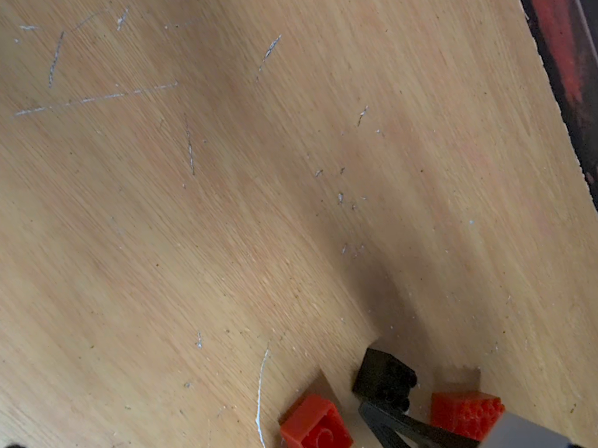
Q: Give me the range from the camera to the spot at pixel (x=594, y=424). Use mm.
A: roughly 534mm
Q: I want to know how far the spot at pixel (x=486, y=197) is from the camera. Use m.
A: roughly 0.413m
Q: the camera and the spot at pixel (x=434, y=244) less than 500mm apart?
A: yes
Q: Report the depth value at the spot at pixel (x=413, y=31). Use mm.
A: roughly 358mm
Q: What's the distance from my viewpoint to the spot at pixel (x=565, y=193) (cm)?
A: roughly 51.0cm
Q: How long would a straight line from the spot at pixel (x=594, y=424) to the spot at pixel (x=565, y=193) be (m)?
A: roughly 0.256m
